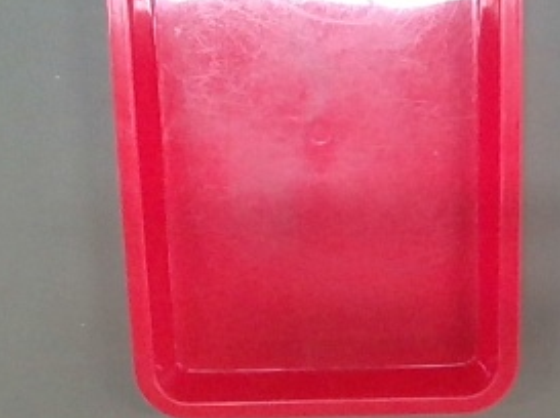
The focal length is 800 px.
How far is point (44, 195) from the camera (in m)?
0.556
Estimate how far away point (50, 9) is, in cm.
53.6
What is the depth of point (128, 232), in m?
0.532
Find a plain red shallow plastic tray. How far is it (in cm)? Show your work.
Pixel: (318, 70)
Edges: (122, 173), (518, 161)
Size in pixels = sqrt((518 - 122)**2 + (173 - 161)**2) = 396 px
Real size ~ 26.1 cm
Depth = focal length * real size / size in pixels = 800 * 26.1 / 396 = 52.7 cm
